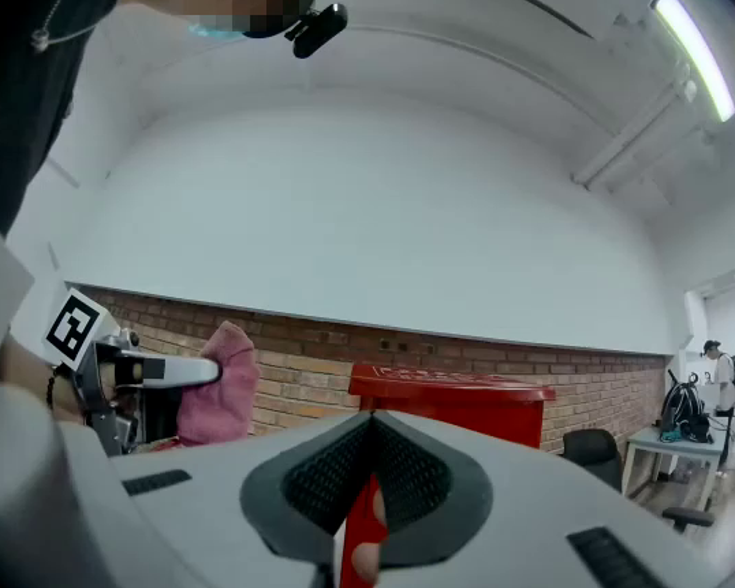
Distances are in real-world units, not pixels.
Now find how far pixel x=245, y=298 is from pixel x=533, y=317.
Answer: 117 centimetres
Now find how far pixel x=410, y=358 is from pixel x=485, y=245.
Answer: 60 centimetres
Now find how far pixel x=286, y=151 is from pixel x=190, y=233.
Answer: 61 centimetres
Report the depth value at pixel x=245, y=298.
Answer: 69 centimetres
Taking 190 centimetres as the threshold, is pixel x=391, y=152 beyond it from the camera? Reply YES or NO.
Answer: NO
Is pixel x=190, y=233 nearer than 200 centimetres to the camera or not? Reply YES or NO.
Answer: YES
